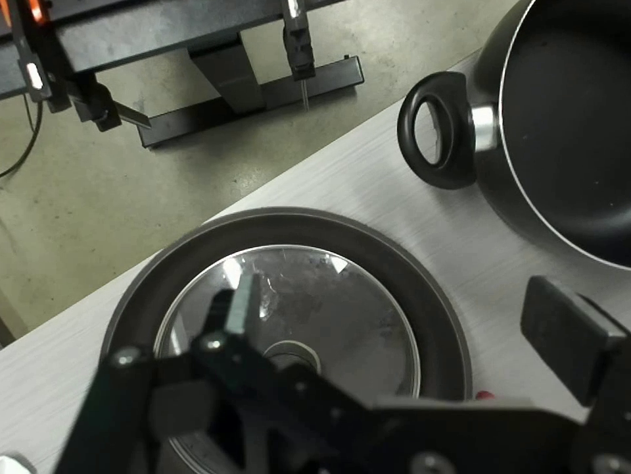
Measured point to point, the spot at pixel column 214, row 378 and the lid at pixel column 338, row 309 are 0.364 m apart.
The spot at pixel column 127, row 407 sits 0.091 m from the camera.
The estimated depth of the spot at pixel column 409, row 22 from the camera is 1.457 m.
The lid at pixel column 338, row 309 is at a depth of 0.464 m.
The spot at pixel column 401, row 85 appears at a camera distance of 1.480 m.
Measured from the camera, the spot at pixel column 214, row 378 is 0.104 m away.
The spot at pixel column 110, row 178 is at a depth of 1.463 m.
